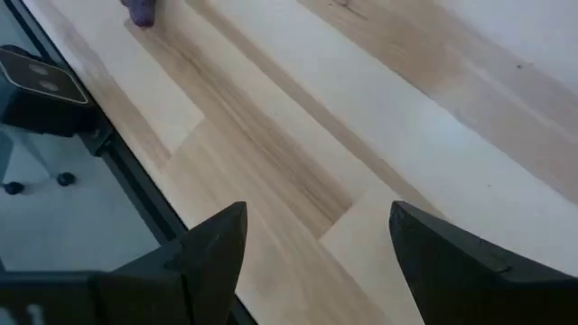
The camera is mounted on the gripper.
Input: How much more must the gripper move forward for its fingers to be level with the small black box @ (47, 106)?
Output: 3.3 in along the approach axis.
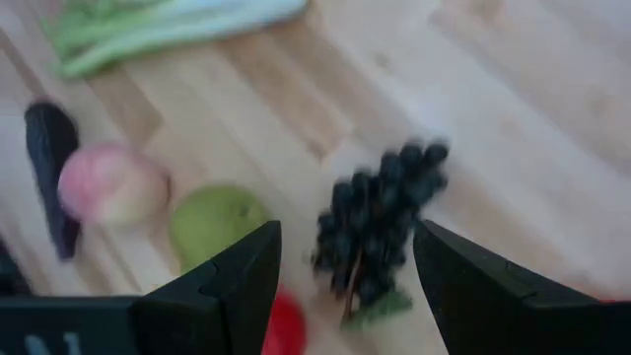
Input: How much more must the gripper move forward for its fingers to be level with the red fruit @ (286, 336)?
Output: 2.8 in along the approach axis.
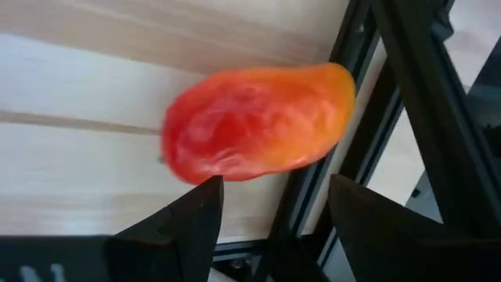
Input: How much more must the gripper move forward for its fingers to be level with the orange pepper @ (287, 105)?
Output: 1.6 in along the approach axis.
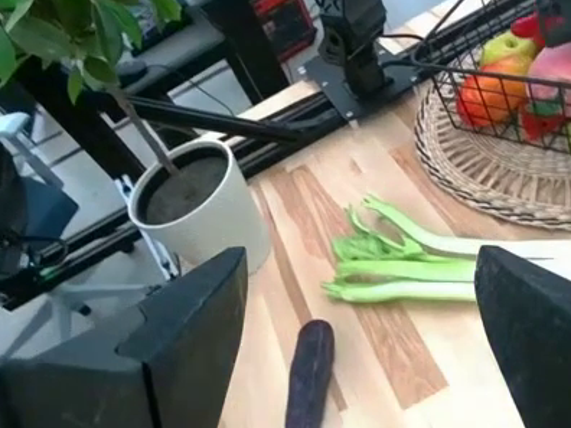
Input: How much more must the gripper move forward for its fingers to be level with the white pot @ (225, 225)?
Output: 14.5 in along the approach axis.
